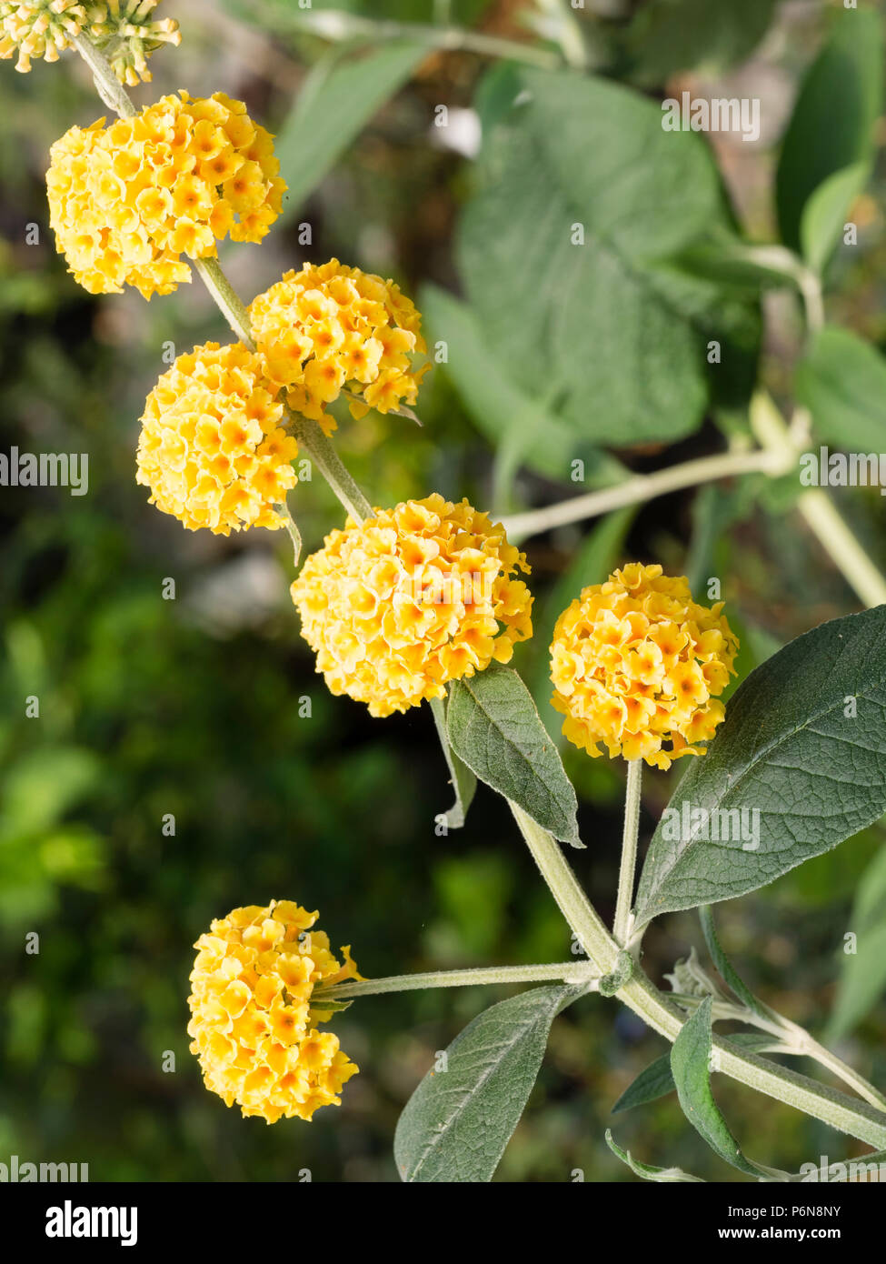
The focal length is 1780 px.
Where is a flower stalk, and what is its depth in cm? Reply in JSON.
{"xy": [462, 978], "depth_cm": 13.9}
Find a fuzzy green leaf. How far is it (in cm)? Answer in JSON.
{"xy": [478, 1092], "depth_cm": 14.4}
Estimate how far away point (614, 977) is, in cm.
14.0
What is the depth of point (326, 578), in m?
0.142
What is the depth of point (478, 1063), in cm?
14.5
